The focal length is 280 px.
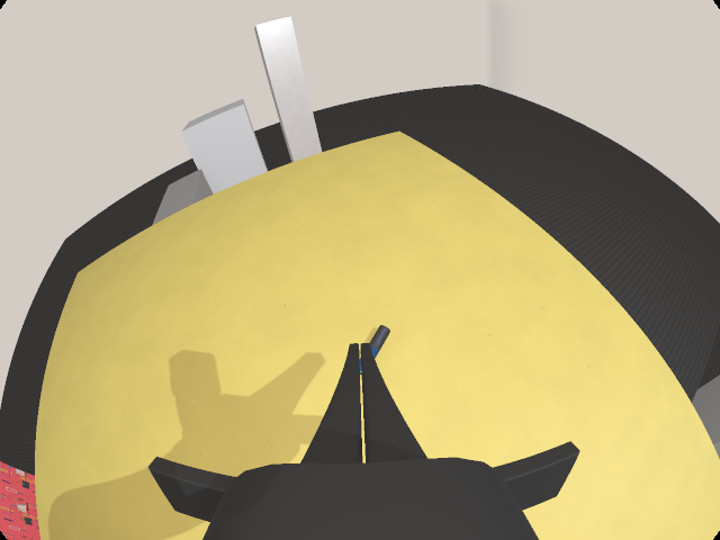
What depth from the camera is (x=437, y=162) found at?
41.7 cm

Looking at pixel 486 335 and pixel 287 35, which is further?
pixel 287 35

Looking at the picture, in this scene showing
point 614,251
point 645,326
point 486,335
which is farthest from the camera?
point 614,251

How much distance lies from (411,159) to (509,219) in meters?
0.20

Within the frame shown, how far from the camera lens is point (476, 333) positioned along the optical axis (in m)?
0.22

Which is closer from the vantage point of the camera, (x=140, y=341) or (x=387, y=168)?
(x=140, y=341)

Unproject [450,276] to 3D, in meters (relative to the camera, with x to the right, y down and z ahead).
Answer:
(0.089, 0.006, 0.262)

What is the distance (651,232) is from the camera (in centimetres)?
134.8

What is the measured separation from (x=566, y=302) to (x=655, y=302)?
1816mm

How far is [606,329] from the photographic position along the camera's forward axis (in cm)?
18.8

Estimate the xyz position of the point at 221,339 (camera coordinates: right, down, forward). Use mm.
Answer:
(-140, 70, 248)

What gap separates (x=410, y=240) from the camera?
0.30m

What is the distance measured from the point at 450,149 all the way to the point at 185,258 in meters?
2.61

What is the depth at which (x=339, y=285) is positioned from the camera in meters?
0.27

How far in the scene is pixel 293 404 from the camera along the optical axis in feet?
0.65

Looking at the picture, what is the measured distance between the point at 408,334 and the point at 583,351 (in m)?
0.16

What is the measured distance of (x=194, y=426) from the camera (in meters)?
0.19
